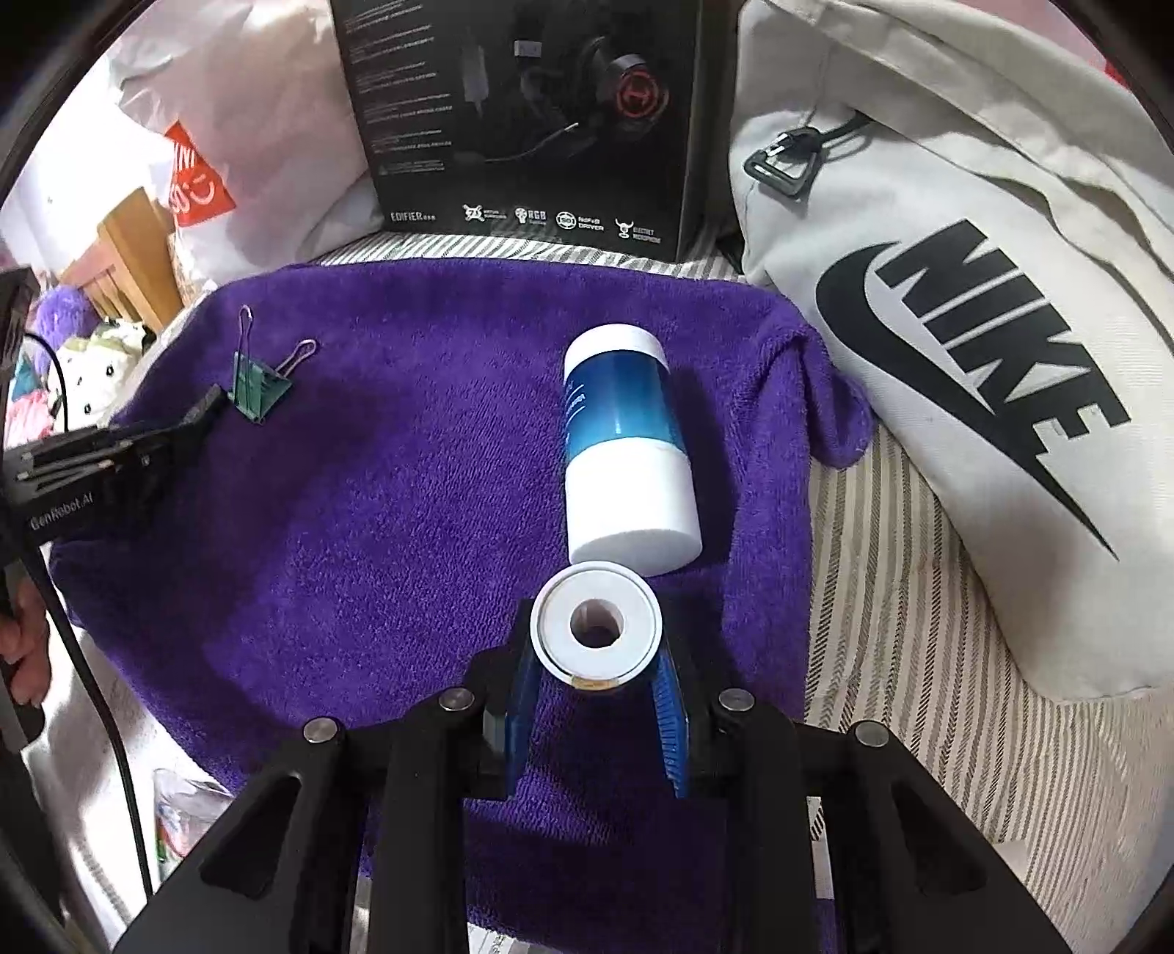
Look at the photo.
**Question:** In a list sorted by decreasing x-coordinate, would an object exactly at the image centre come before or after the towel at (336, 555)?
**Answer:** before

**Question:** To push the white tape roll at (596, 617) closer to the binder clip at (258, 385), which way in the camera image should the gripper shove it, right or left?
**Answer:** left

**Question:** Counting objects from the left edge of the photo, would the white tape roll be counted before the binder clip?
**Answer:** no

